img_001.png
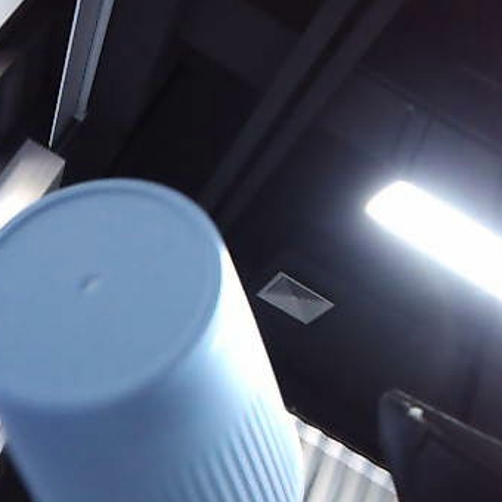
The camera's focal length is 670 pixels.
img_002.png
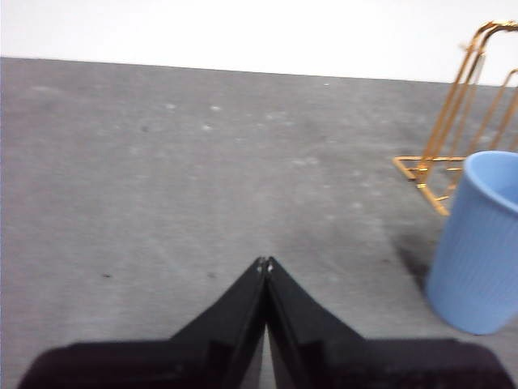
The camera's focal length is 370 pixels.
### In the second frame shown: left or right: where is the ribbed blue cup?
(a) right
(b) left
(a)

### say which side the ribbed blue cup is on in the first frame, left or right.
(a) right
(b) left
(b)

